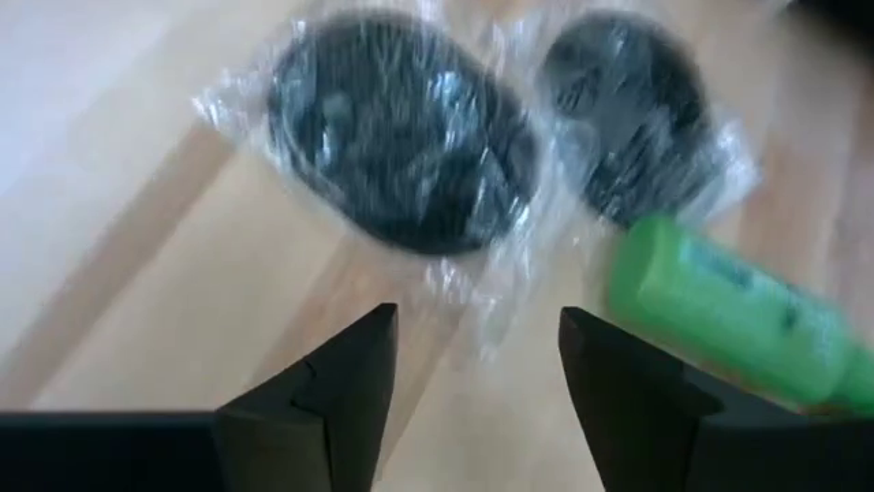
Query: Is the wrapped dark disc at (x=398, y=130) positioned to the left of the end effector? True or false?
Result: True.
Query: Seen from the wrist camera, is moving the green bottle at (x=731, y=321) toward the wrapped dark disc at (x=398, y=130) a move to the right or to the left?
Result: Left.
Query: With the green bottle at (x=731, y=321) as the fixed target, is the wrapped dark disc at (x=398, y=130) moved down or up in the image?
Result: Down.
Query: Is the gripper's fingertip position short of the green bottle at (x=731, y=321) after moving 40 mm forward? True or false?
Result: False.
